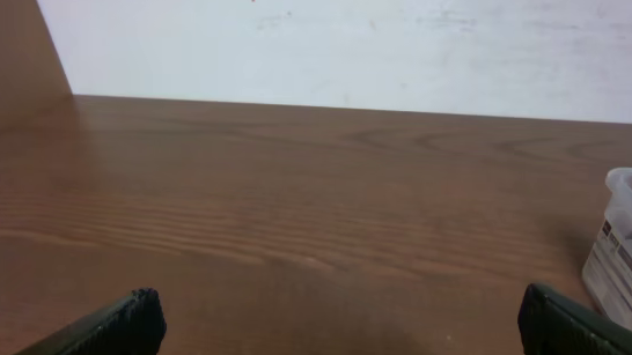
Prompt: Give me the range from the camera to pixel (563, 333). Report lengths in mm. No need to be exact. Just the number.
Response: 69

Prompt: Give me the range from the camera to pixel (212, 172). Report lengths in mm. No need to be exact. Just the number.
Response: 463

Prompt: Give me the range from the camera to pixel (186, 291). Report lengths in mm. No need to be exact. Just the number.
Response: 312

